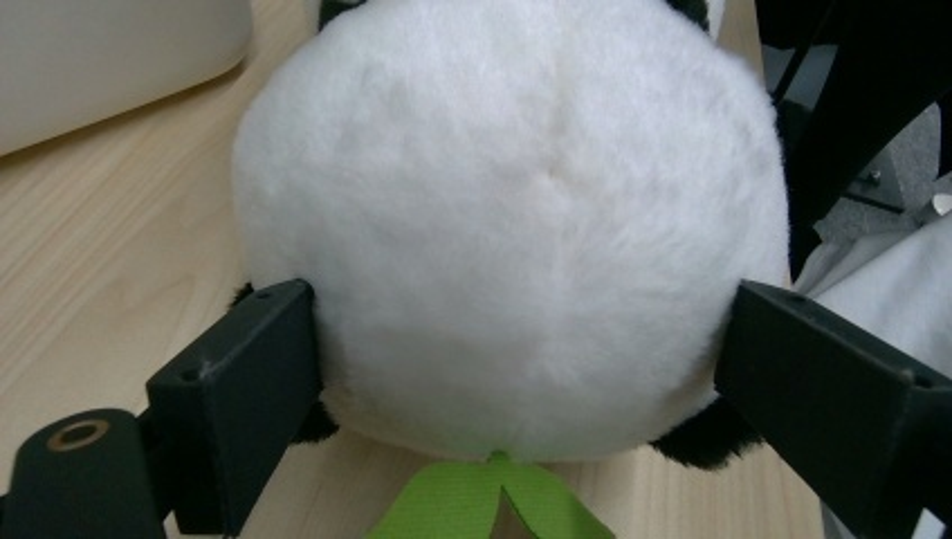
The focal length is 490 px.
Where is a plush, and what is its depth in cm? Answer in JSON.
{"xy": [510, 174], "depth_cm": 7.2}
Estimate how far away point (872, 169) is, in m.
1.25
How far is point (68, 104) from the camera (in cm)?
18.4
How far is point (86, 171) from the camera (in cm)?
19.3
